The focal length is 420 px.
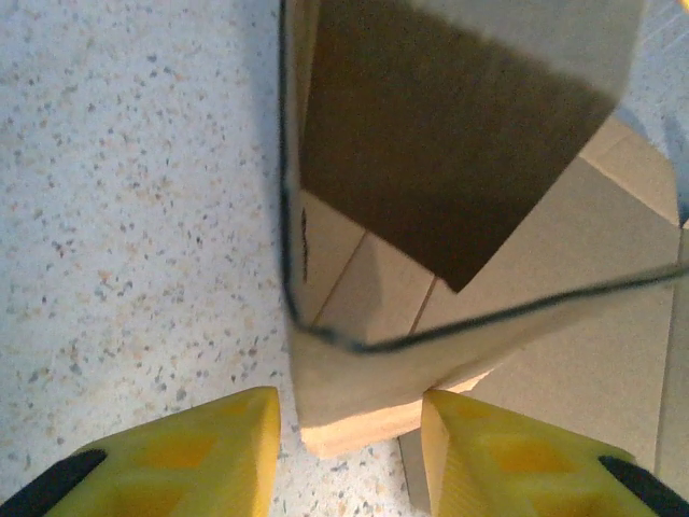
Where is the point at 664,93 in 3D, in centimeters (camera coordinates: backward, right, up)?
(-32.8, 25.3, 13.0)

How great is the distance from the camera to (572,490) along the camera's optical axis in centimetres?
5.7

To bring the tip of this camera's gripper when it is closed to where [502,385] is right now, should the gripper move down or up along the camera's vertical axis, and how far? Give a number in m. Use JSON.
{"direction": "down", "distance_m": 0.023}

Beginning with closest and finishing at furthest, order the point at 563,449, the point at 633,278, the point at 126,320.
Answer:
1. the point at 563,449
2. the point at 126,320
3. the point at 633,278

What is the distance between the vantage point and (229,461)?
6.3cm

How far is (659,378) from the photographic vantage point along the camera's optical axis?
219 mm

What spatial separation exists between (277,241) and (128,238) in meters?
0.058

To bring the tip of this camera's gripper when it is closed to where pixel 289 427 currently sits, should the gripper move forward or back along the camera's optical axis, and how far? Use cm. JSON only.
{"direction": "forward", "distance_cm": 6.4}

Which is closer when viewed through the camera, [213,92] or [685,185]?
[213,92]

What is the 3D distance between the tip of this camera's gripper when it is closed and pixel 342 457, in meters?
0.079

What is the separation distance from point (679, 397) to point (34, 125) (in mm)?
330

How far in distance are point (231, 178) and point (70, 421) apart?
0.358 ft

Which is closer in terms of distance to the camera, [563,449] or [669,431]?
[563,449]

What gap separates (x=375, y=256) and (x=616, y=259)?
15.4 cm

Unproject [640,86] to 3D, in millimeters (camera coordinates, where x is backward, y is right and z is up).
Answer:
(-320, 228, 132)

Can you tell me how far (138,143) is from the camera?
17.6cm

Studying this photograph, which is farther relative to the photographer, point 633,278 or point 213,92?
point 633,278

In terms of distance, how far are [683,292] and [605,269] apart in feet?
0.190

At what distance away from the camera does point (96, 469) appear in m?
0.060

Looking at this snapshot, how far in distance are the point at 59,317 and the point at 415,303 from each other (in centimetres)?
13.9

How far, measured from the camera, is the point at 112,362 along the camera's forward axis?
14.6 cm

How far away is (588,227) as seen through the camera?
0.242m

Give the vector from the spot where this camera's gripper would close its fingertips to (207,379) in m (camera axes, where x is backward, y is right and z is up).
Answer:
(-0.061, -0.052, -0.011)

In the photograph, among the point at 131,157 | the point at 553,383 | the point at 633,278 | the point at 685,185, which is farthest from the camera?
the point at 685,185

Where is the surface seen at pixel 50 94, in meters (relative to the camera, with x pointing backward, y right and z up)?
(-0.172, -0.122, 0.068)

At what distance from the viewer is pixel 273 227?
18.3 centimetres

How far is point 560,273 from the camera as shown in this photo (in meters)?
0.225
